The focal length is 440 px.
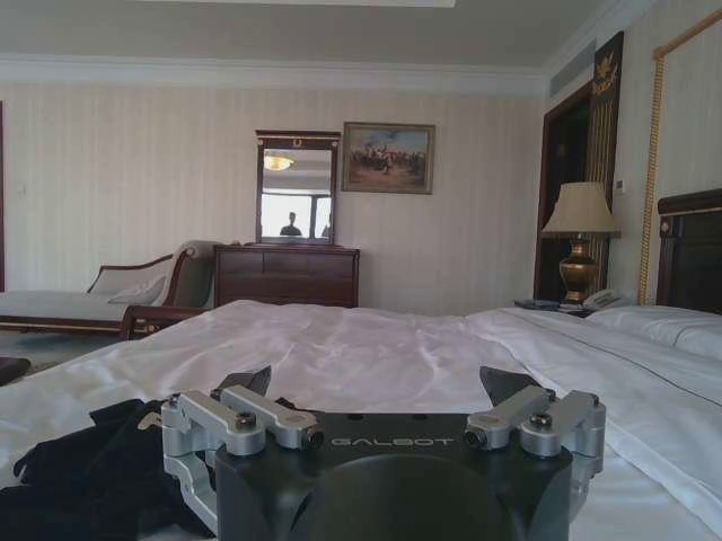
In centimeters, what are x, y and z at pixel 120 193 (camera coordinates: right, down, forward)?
(-206.3, -71.5, 385.7)

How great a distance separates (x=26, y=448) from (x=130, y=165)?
379.0cm

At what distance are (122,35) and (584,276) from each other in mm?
3673

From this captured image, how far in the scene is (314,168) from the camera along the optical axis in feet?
12.434

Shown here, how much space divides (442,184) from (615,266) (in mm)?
1623

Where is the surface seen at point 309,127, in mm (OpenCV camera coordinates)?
(-392, -1265, 3799)

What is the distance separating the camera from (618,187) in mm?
2581

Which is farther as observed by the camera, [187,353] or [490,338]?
[490,338]

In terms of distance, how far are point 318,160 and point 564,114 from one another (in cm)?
198.6

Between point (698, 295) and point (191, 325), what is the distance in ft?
6.797

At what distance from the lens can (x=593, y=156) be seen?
9.329 ft

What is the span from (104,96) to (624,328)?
4242mm

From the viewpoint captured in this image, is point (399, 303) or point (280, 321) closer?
point (280, 321)

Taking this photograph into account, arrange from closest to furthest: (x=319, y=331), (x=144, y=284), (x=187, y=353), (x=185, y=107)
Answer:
(x=187, y=353)
(x=319, y=331)
(x=144, y=284)
(x=185, y=107)

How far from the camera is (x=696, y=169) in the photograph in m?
1.962

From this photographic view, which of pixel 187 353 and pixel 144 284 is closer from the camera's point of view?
pixel 187 353

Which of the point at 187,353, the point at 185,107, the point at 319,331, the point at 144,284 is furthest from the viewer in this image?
the point at 185,107

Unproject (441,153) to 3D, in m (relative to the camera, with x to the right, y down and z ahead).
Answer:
(0.743, -1.040, 3.793)

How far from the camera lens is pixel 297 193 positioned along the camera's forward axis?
3.809 meters

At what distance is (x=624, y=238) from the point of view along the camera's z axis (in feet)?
8.213

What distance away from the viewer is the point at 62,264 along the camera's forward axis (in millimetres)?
3897

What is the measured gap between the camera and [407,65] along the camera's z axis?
372.3 centimetres

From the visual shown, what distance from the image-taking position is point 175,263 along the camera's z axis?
124.66 inches
